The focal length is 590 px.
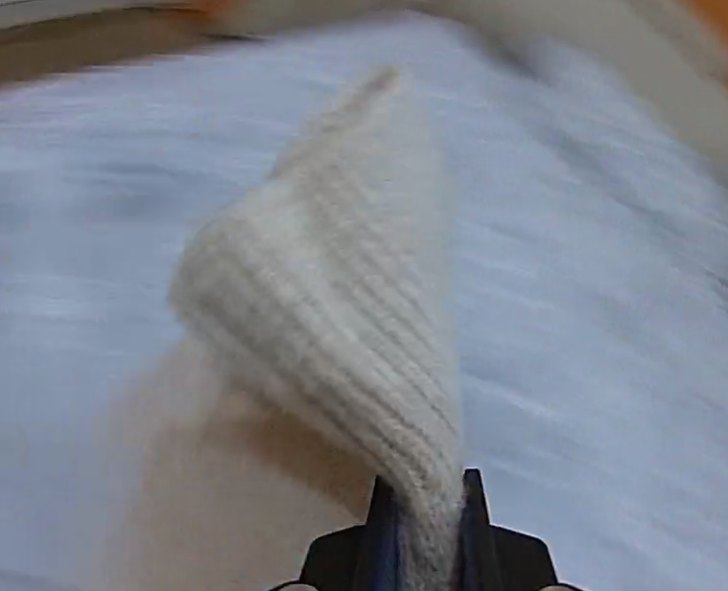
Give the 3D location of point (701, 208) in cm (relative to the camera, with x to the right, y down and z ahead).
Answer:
(80.5, -22.4, 124.6)

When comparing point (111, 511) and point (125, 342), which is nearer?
point (111, 511)

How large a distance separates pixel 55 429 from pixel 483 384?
0.341 metres

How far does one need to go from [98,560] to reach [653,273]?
3.399ft

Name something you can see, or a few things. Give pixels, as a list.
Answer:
- ribbed cuff (335, 296)

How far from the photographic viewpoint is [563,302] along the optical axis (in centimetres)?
68.5

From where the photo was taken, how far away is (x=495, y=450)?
17.19 inches

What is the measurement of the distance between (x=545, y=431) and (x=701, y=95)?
1392 millimetres

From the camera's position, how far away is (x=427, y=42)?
114.6 cm

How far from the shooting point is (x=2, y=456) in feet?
0.768

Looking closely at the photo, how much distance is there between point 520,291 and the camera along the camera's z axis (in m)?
0.639

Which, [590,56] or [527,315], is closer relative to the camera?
[527,315]

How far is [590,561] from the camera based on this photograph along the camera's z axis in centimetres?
40.8

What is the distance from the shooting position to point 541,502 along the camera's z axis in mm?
426

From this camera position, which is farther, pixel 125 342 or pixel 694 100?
pixel 694 100

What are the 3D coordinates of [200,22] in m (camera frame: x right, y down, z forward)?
(-0.509, -0.828, 1.611)

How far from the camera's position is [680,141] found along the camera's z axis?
4.595 ft

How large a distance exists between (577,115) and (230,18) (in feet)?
3.413
